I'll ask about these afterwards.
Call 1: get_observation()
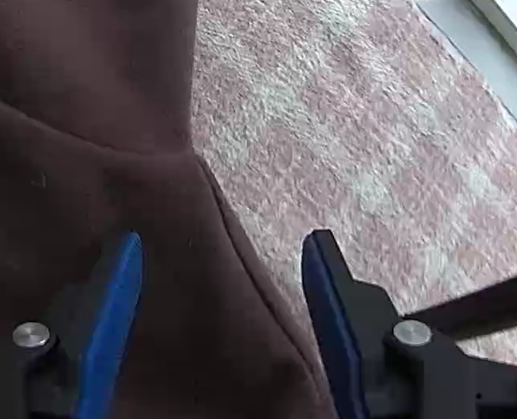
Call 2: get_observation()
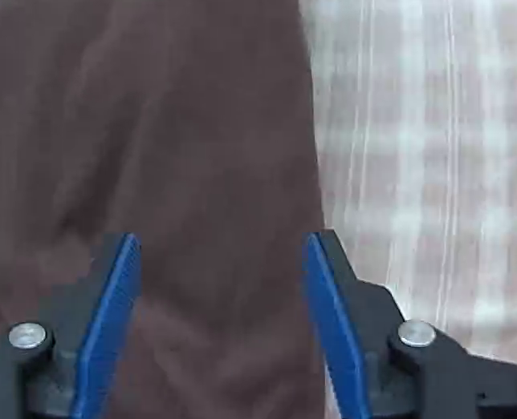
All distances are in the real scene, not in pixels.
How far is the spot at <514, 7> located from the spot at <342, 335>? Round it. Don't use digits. nineteen centimetres
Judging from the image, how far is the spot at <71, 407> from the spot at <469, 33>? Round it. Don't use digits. twenty-one centimetres
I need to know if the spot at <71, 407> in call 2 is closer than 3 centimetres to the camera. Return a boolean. false
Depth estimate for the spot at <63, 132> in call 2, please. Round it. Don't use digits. twenty-three centimetres
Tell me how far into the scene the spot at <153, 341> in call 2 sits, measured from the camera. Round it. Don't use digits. twenty centimetres
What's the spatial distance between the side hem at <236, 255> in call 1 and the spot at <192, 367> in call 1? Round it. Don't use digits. three centimetres
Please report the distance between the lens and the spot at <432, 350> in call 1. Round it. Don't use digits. eight centimetres
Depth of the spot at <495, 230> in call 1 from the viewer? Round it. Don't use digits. nineteen centimetres
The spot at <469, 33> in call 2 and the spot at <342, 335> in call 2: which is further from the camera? the spot at <469, 33> in call 2
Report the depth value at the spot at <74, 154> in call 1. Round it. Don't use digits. thirteen centimetres
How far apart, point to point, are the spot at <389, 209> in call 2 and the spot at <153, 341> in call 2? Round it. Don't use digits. eleven centimetres
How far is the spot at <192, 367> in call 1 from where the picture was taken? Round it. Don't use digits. thirteen centimetres
